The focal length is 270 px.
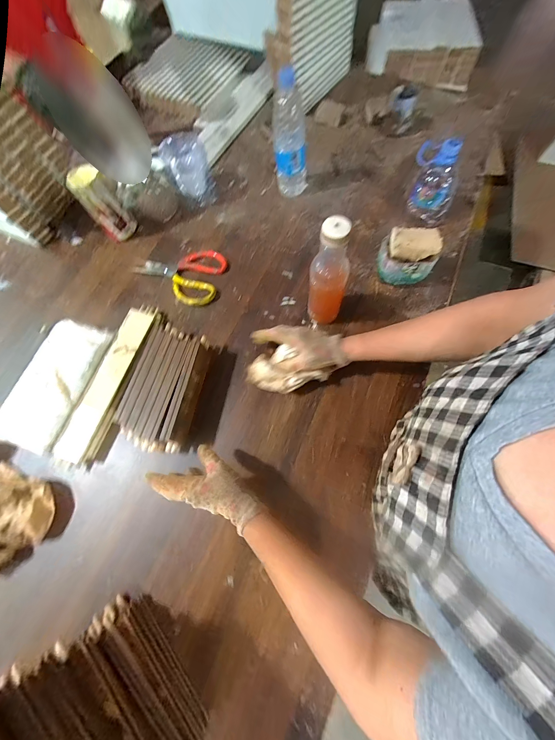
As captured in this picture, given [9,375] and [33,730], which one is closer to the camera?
[33,730]

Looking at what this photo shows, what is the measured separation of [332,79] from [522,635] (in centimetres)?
118.5

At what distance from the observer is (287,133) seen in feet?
1.822

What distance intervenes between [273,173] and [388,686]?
36.30 inches

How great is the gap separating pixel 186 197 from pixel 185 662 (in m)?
0.853

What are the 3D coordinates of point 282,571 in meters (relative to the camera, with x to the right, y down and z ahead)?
(0.007, 0.238, 0.314)

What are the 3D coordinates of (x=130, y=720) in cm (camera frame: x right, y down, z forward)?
(-15.8, 38.0, 29.0)

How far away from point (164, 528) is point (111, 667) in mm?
155

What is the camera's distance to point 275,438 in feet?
1.583

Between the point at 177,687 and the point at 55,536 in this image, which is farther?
the point at 55,536

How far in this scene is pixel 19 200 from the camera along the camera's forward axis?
0.598 metres

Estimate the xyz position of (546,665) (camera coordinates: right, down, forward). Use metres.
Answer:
(0.136, 0.150, 0.128)

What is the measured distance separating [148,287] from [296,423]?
0.428 metres

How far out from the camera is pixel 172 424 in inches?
17.72

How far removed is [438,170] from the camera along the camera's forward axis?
0.553 m

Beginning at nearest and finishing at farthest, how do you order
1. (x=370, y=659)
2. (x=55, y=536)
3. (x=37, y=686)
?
(x=370, y=659), (x=37, y=686), (x=55, y=536)

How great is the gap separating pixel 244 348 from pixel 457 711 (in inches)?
19.58

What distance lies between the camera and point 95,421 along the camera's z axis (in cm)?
48.4

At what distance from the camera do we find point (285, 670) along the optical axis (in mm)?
364

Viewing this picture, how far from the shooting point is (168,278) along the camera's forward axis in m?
0.607

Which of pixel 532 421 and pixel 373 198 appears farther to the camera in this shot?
pixel 373 198

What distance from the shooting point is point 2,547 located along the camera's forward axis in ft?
1.346

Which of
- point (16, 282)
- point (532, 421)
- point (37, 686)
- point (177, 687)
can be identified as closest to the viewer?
point (532, 421)
